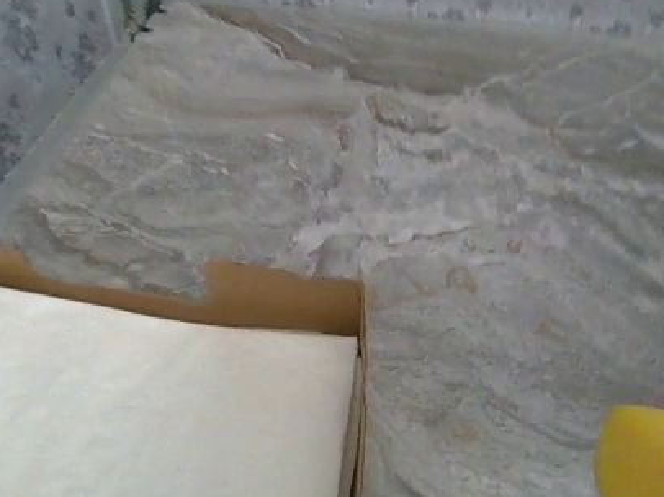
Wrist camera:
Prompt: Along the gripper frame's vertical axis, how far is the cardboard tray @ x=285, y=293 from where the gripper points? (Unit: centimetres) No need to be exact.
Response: down 6 cm

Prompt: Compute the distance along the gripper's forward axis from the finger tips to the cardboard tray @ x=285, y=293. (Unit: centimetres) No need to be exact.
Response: 13 cm

